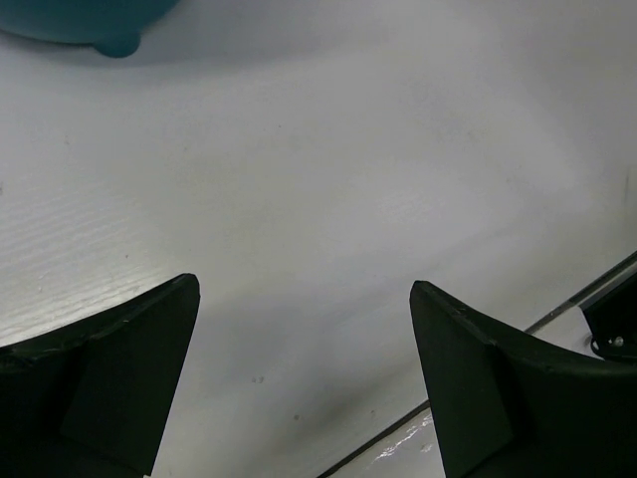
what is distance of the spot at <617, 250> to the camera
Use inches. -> Roughly 17 in.
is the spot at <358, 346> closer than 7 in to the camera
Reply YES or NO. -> NO.
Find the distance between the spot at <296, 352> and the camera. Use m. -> Roughly 0.29 m.
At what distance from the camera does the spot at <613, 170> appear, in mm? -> Roughly 456 mm.
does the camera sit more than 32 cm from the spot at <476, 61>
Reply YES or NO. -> YES.
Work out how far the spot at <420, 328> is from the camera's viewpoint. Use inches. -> Roughly 5 in.
